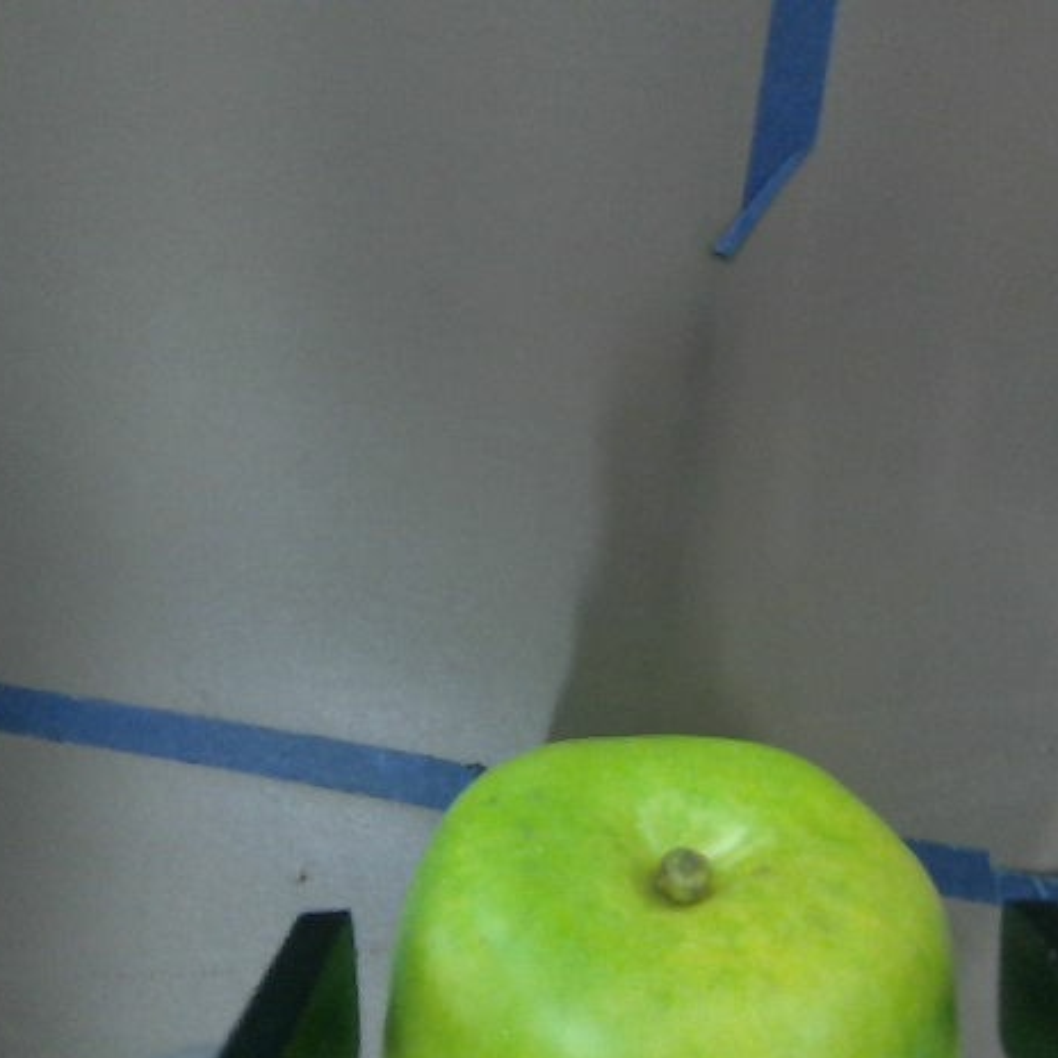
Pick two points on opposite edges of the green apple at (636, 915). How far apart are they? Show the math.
Physical size ≈ 7.3 cm
Endpoints: (404, 915), (945, 915)
Apparent size = 945 - 404 = 541 px
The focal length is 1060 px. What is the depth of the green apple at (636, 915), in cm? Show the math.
Depth = focal length · physical size / apparent size = 1060 · 7.3 / 541 = 14.3 cm
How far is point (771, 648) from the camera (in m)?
0.182
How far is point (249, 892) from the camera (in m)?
0.207
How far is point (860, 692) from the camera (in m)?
0.181
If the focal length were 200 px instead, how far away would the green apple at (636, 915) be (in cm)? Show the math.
Depth = focal length · physical size / apparent size = 200 · 7.3 / 541 = 2.7 cm
